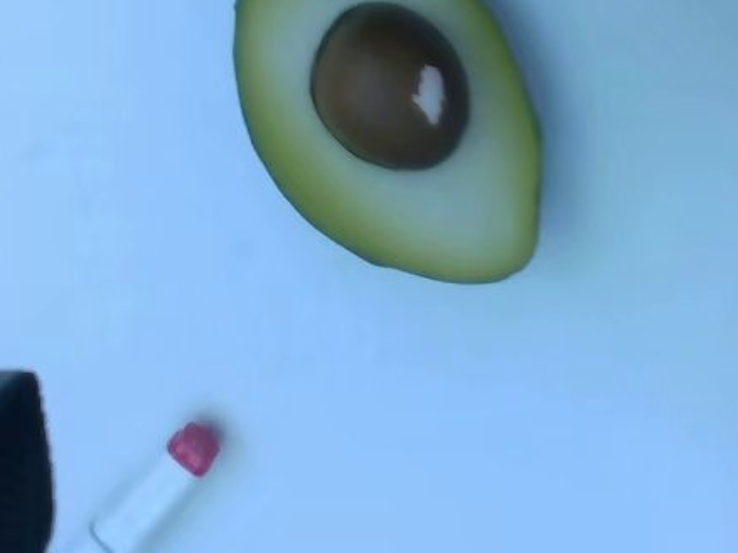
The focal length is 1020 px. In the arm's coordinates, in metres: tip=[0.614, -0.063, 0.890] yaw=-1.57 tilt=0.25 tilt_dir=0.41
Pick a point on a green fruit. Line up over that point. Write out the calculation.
Green fruit: pixel (391, 118)
Where the gripper would land: (449, 182)
Offset right in the image ≈ -0.014 m
Offset up in the image ≈ 0.017 m
Image right, in the arm's axes = (cos(yaw), sin(yaw)) = (cos(-1.57), sin(-1.57)) = (0.001, -1.000)
Image up, in the arm's axes = (-sin(yaw), cos(yaw)) = (1.000, 0.001)
Move = offset right × image right + offset up × image up = -0.014 × (0.001, -1.000) + 0.017 × (1.000, 0.001) = (0.017, 0.014) m
New position = tip + move = (0.614, -0.063) + (0.017, 0.014) = (0.631, -0.049) m
Distance to move = √(0.017² + 0.014²) = 0.022 m
Lined up before the move (within 0.02 m)? 0.022 ≥ 0.02, so no
